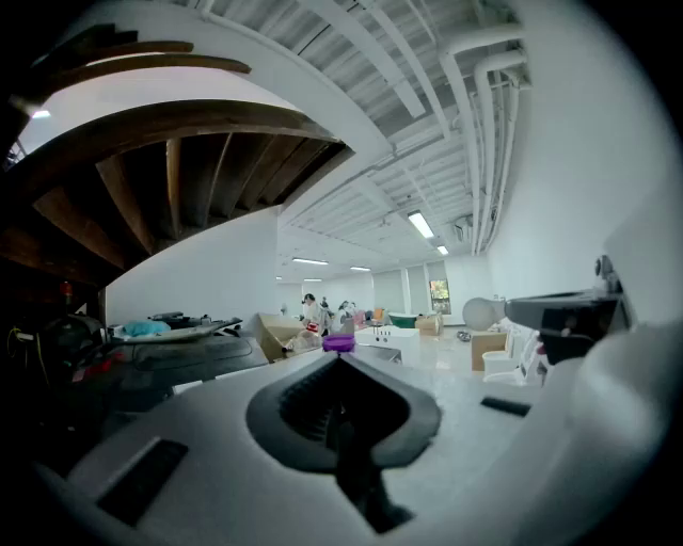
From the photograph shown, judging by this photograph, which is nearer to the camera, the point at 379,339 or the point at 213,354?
the point at 213,354

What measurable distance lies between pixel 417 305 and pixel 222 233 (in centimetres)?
635.3

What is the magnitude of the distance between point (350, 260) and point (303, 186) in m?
4.082

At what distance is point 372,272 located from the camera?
684.2 centimetres

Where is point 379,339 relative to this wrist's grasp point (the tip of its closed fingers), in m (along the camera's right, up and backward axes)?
(0.894, -1.429, -3.245)

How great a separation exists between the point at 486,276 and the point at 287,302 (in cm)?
759.1

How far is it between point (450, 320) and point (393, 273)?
2.831 metres

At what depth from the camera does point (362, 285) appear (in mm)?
6721

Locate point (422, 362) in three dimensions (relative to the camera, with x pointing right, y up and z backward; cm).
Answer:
(175.3, -187.9, -291.2)

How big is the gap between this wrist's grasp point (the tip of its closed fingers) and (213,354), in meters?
0.478

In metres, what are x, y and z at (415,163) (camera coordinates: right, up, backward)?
(0.853, 1.213, -1.484)

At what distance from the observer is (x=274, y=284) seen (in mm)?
1898

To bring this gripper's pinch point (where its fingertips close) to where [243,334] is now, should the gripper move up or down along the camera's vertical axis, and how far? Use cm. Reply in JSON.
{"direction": "down", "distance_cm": 19.9}

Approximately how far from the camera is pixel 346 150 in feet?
4.012

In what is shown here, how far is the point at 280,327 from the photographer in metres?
1.611

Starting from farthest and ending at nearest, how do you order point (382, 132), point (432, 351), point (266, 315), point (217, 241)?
point (432, 351)
point (266, 315)
point (217, 241)
point (382, 132)

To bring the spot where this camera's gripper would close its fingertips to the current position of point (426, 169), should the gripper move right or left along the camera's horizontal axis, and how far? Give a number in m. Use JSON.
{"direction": "right", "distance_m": 1.014}

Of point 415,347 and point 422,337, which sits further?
point 422,337

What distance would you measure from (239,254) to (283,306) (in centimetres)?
546.7

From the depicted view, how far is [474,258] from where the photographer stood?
449.6cm

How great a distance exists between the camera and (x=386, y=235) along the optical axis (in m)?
3.618

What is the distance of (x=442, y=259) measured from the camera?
532.8cm

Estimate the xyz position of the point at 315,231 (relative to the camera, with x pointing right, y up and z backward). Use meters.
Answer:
(-0.473, 0.837, -3.201)

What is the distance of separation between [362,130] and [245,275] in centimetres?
172.3

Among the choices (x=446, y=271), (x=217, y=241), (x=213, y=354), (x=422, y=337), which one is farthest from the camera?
(x=446, y=271)

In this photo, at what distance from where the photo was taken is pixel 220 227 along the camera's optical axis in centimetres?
141.7
